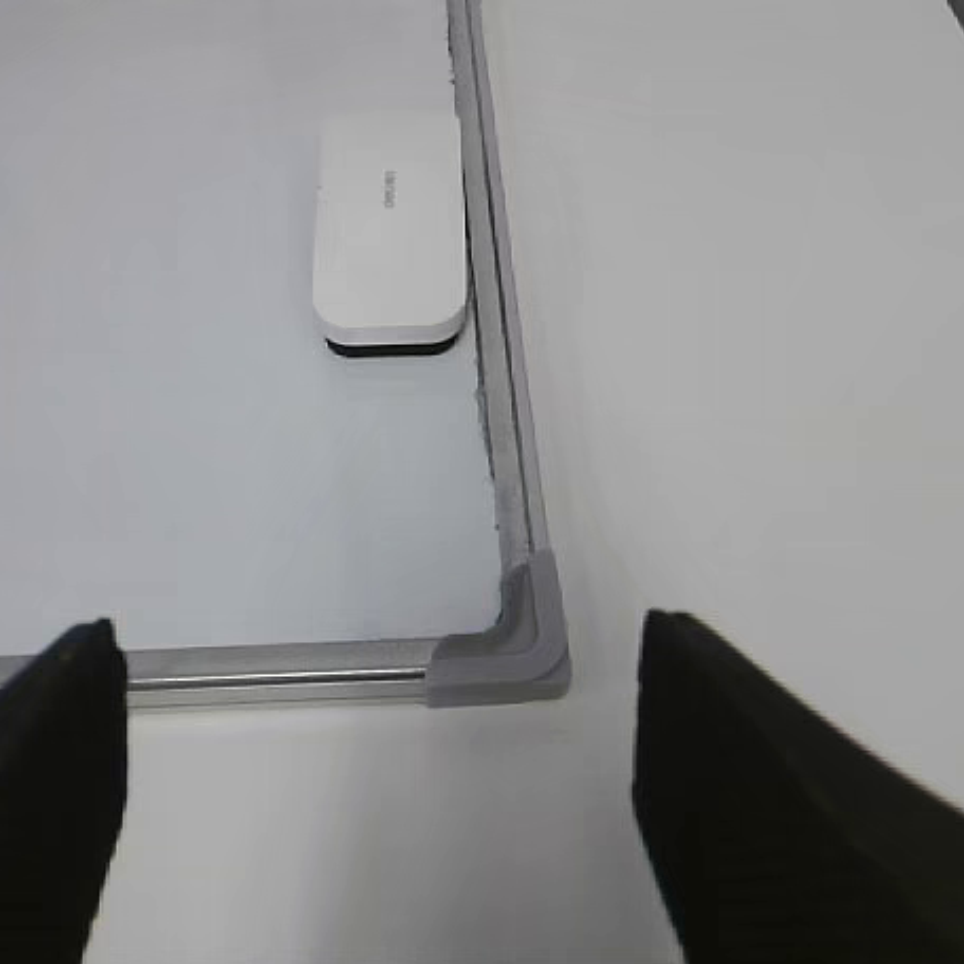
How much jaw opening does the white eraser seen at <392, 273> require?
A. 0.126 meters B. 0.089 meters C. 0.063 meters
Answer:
C
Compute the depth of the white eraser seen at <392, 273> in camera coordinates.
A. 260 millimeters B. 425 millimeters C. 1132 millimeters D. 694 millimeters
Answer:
B
